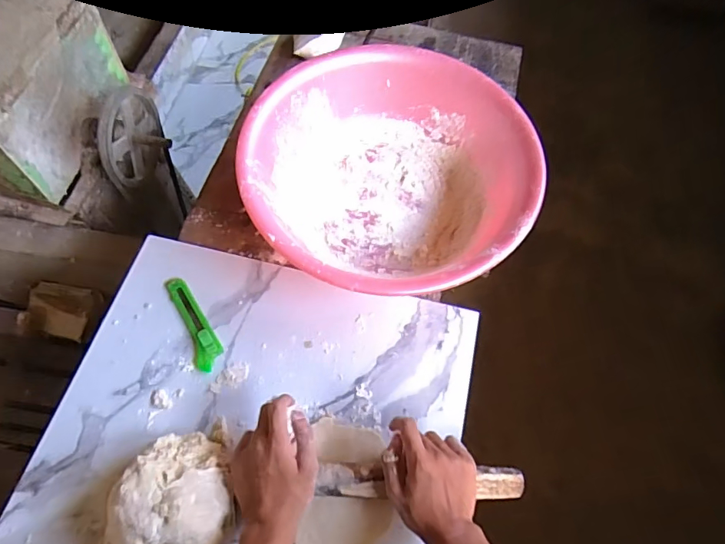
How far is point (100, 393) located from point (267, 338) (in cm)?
21.5

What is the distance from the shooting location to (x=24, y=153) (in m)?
0.81

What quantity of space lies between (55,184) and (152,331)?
0.47m

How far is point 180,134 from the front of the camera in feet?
6.01

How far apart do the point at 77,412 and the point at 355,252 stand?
1.368 ft

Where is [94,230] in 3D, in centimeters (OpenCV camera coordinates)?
(-55.6, -8.7, 97.7)

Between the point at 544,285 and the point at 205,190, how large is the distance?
1517 mm

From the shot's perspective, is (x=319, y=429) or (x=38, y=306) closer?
(x=319, y=429)

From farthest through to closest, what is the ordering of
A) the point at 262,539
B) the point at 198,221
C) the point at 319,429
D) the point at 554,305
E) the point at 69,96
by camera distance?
the point at 554,305 → the point at 69,96 → the point at 198,221 → the point at 319,429 → the point at 262,539

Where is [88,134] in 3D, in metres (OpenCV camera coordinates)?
(-0.559, -0.280, 0.960)

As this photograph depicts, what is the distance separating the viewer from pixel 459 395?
1.984 ft

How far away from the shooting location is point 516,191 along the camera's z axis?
0.66m

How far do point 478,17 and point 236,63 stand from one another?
1.10 meters

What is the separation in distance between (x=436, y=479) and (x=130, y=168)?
2.821 feet

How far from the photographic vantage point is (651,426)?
5.508ft

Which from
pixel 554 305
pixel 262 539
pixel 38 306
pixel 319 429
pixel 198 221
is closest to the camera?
pixel 262 539

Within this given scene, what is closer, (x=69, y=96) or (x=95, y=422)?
(x=95, y=422)

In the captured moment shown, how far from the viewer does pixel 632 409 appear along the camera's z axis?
5.686ft

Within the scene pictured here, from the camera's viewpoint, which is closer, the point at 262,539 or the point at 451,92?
the point at 262,539

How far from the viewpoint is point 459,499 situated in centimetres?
49.4

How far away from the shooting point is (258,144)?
65.7 centimetres

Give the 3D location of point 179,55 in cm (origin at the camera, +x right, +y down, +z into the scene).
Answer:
(-73.8, -87.3, 189.4)

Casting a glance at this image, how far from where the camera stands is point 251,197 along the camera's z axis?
607 mm
